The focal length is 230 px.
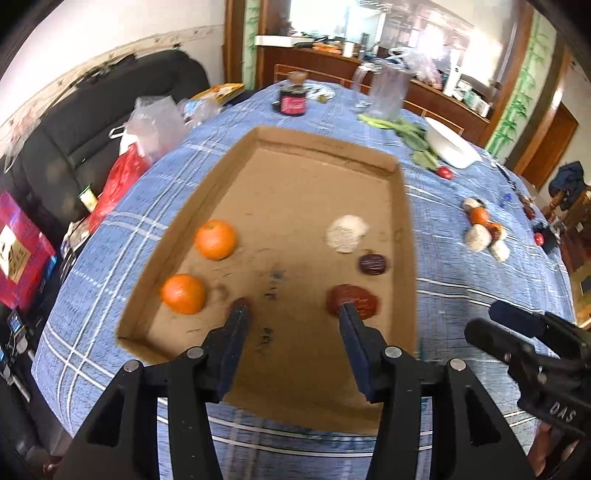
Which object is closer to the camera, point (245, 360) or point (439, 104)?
point (245, 360)

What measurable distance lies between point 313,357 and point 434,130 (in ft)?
1.48

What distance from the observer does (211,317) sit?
0.17 m

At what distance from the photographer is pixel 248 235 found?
0.21m

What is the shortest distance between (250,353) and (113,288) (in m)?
0.14

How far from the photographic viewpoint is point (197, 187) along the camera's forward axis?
19.8 cm

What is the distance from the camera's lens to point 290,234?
219 mm

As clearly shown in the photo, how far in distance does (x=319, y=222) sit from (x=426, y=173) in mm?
230

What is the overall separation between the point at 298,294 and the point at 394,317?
0.281ft

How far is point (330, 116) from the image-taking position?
0.41m

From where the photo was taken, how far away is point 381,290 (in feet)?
0.64

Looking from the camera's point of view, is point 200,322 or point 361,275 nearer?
point 200,322

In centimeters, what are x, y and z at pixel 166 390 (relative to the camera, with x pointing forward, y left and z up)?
(6.1, 4.7, -5.2)

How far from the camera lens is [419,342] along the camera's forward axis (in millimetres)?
171

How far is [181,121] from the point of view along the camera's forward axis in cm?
62.0

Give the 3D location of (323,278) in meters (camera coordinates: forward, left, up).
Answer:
(0.196, -0.025, -0.026)

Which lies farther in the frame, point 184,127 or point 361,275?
point 184,127
